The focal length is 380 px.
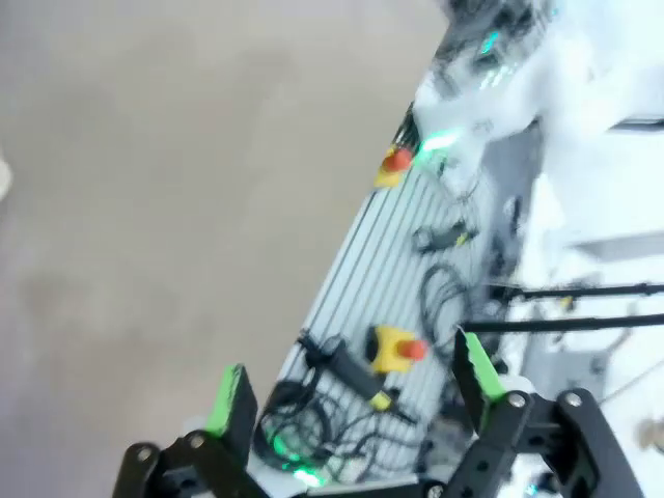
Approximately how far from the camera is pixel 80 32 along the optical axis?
0.888 feet

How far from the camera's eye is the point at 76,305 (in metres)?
0.276

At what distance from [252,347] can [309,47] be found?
15.53 inches

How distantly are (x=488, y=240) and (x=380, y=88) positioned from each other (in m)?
0.628

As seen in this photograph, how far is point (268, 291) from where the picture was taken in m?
0.406

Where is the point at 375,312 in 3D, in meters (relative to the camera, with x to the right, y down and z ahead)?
(0.083, 0.109, 0.715)

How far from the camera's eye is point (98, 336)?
287mm

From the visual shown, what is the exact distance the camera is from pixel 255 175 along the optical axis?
40.3 cm

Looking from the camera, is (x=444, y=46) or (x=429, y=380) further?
(x=444, y=46)

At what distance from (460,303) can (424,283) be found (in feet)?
0.532

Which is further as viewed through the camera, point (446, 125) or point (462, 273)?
point (462, 273)

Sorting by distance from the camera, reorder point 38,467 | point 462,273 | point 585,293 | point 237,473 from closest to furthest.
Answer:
point 237,473 < point 38,467 < point 585,293 < point 462,273

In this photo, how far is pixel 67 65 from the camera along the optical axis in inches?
10.50

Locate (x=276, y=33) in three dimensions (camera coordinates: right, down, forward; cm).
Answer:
(-7.2, -28.9, 42.7)

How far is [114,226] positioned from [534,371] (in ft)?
3.457

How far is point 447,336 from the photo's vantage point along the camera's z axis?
2.829ft

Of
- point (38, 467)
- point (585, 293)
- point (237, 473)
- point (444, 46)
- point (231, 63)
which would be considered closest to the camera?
point (237, 473)

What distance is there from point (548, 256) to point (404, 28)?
79.6 cm

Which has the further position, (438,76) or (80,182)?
(438,76)

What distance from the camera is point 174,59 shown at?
0.341 meters

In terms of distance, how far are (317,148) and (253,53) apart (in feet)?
0.481

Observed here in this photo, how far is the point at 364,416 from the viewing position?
0.643 meters

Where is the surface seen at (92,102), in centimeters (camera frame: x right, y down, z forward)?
(-22.9, -14.7, 28.7)
